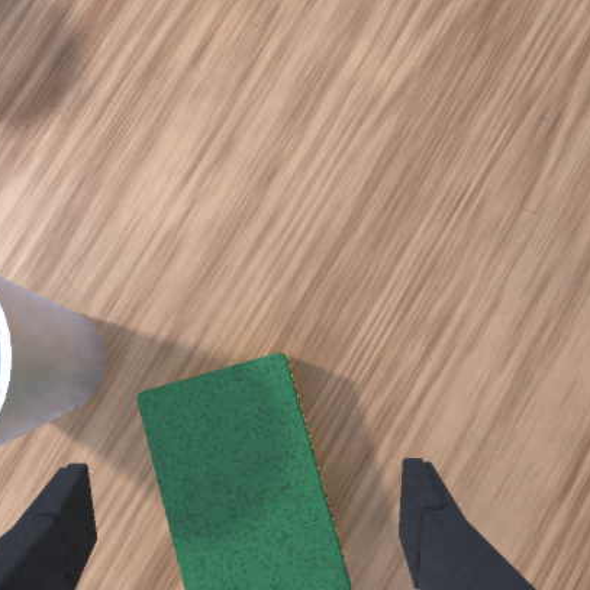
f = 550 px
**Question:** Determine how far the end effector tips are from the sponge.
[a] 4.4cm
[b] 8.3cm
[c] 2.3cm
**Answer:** [b] 8.3cm

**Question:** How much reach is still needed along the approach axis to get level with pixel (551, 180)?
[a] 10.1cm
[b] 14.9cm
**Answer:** [b] 14.9cm

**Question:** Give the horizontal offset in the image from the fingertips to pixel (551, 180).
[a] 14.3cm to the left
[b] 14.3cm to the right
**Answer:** [b] 14.3cm to the right

